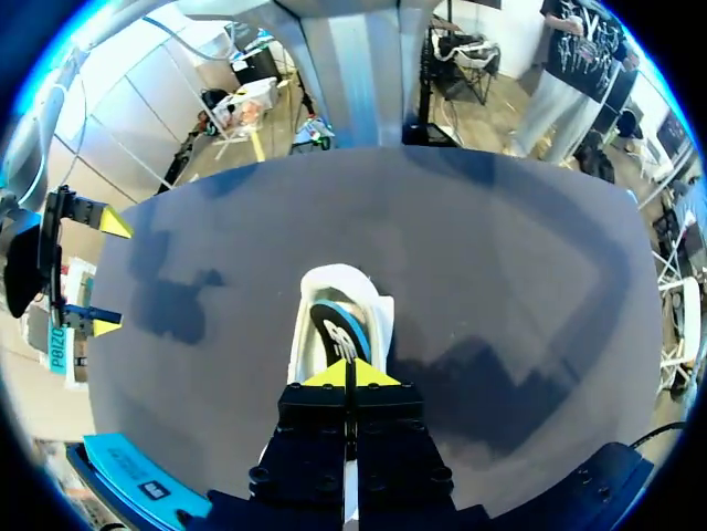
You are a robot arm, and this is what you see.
Work out how far the shoe at (x=331, y=316) is from the camera's viewpoint.
Answer: 16.8 cm
Who's farther from the camera here, the point at (x=211, y=191) or the point at (x=514, y=276)?
Answer: The point at (x=211, y=191)
Quick one: depth of the point at (x=433, y=300)?
Answer: 26.2 cm
Is the camera closer to the point at (x=391, y=261) than to the point at (x=264, y=93)? Answer yes or no.
Answer: Yes
does the point at (x=275, y=174) sit closer to the lens than the point at (x=224, y=343) does
Answer yes or no.
Answer: No
Estimate, in the real 3D scene, the distance from the point at (x=514, y=276) to the shoe at (x=331, y=316).
Answer: 24.3 cm
Not the pixel distance, the real one: how far is the point at (x=224, y=343) from the point at (x=264, y=93)?
Answer: 211.2 cm
